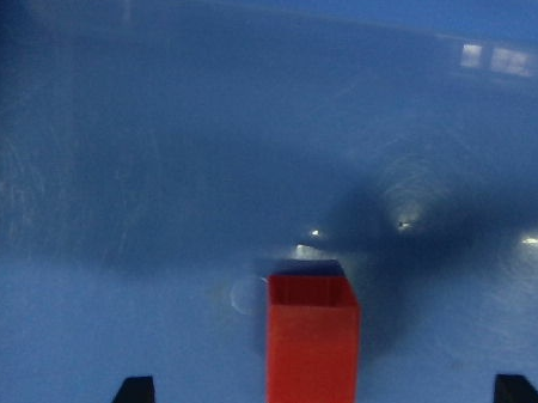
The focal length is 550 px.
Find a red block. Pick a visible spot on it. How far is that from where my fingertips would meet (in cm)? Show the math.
Where the fingertips would meet: at (326, 382), depth ≈ 16.0 cm
Red block: at (313, 312), depth ≈ 18.9 cm
Forward = object depth - fingertip depth = 18.9 - 16.0 = 2.9 cm
Right of the fingertips ≈ -0.2 cm
Down from the fingertips ≈ -1.3 cm
Total distance = √(forward² + right² + down²) = √(2.9² + (-0.2)² + (-1.3)²) = 3.2 cm
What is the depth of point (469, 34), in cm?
20.8
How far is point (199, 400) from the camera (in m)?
0.224
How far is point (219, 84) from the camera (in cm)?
20.5
